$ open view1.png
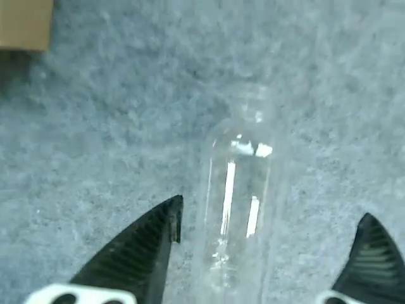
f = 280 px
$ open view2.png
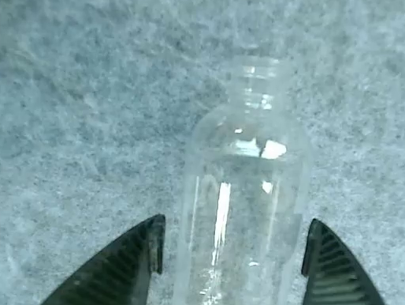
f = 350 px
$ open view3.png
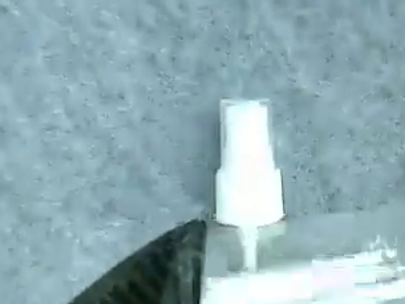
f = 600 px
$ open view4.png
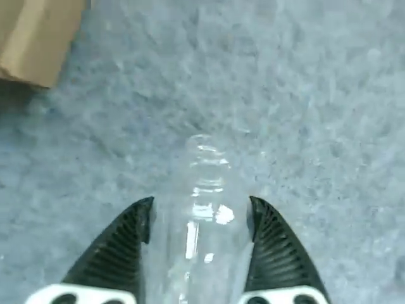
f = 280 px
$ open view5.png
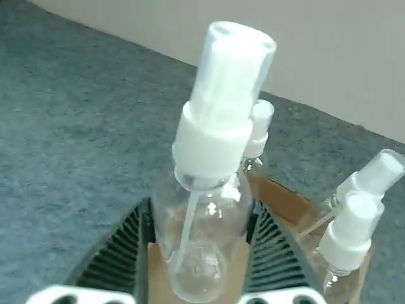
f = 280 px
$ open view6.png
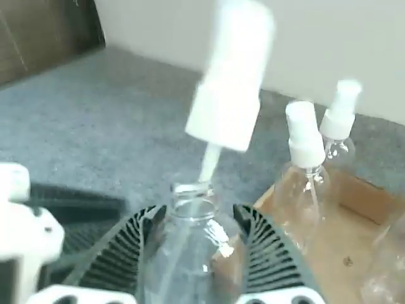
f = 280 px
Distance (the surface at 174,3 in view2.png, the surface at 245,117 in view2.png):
0.05 m.
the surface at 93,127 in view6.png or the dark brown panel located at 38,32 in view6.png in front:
The surface at 93,127 in view6.png.
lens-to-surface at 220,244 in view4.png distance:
0.14 m.
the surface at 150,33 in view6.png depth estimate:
0.60 m.
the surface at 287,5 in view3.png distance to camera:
0.20 m.
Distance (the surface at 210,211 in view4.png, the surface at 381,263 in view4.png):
0.12 m.
